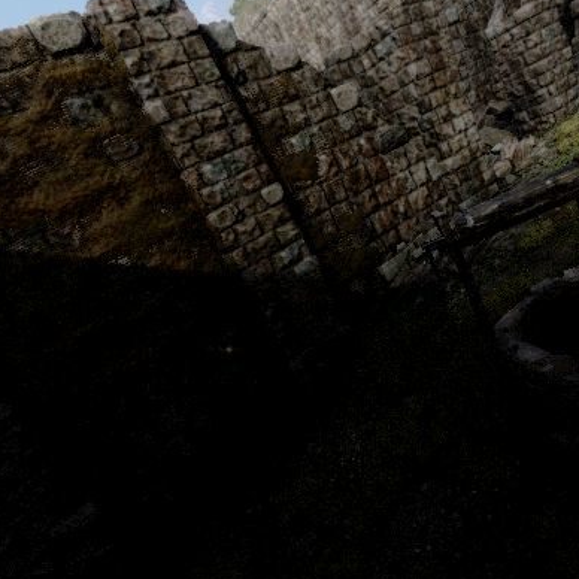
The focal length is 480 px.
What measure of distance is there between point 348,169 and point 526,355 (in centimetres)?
643

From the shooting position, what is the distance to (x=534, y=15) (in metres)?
11.6

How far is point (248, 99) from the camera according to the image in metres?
8.33

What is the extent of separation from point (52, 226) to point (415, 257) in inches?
230

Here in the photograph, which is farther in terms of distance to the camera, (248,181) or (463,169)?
(463,169)

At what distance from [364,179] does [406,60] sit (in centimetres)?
267

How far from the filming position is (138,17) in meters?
7.28

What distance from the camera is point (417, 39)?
32.1ft

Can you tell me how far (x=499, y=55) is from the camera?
12.7 m

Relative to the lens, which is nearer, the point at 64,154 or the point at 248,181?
the point at 64,154

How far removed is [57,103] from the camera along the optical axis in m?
7.04

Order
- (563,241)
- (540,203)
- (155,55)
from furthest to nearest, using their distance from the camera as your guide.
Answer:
1. (155,55)
2. (563,241)
3. (540,203)

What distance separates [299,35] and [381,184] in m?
20.3

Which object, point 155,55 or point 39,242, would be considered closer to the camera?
point 39,242

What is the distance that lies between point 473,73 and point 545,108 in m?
6.98

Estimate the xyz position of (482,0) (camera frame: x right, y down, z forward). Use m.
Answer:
(7.39, -10.87, 17.99)

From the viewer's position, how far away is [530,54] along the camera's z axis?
39.5ft

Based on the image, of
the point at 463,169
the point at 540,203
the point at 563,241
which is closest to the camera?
the point at 540,203

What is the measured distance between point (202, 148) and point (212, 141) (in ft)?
0.70

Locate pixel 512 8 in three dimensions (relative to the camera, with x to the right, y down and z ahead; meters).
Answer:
(6.05, -7.54, 12.66)

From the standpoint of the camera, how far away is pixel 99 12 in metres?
7.06

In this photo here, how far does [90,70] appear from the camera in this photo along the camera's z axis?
7241mm

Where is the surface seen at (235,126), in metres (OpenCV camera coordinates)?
(-0.78, -2.49, 7.83)
